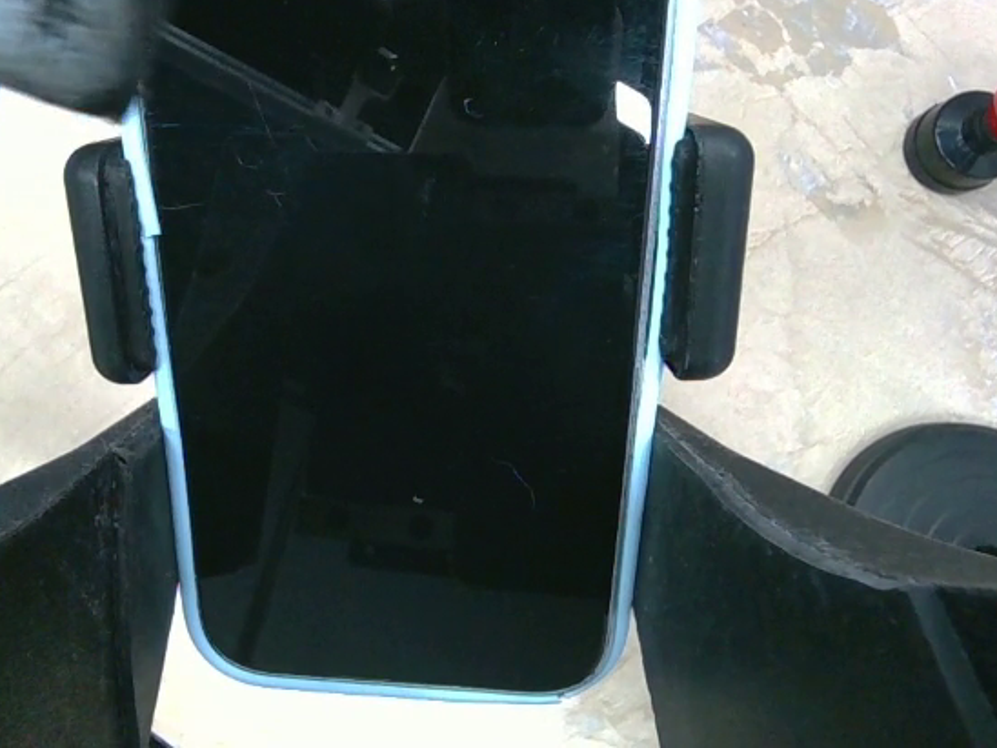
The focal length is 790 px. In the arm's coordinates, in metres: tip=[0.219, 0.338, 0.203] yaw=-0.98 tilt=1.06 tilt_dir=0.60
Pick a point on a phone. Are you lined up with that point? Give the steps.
Phone: at (401, 166)
Spot straight below the gripper: (404, 404)
Error right in the picture ≈ 0.001 m
Error up in the picture ≈ 0.029 m
Picture right, in the arm's axes = (cos(yaw), sin(yaw)) = (cos(-0.98), sin(-0.98)) = (0.557, -0.830)
Picture up, in the arm's axes = (-sin(yaw), cos(yaw)) = (0.830, 0.557)
Move = error right · picture right + error up · picture up = 0.001 · (0.557, -0.830) + 0.029 · (0.830, 0.557) = (0.025, 0.015) m
New position = tip + move = (0.219, 0.338) + (0.025, 0.015) = (0.244, 0.353) m
Distance to move = √(0.025² + 0.015²) = 0.029 m
Lined up (within 0.02 m)? 0.029 ≥ 0.02, so no
